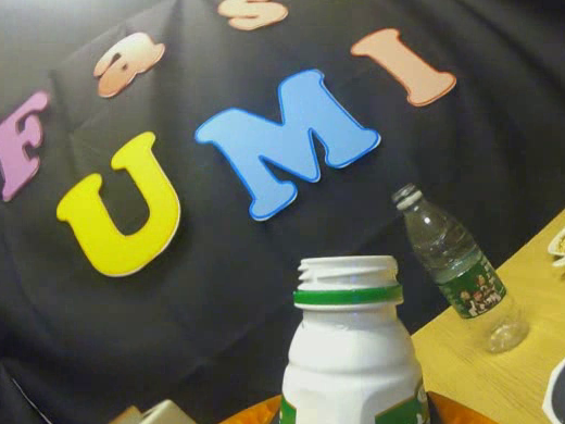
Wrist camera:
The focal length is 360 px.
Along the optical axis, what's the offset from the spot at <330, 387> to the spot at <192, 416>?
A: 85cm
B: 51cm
B
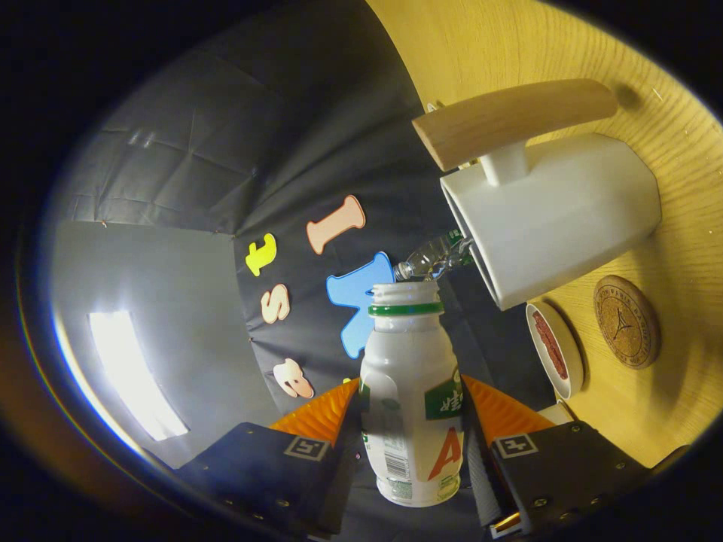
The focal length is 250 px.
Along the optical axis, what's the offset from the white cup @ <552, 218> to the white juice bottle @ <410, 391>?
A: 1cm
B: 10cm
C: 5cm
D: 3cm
D
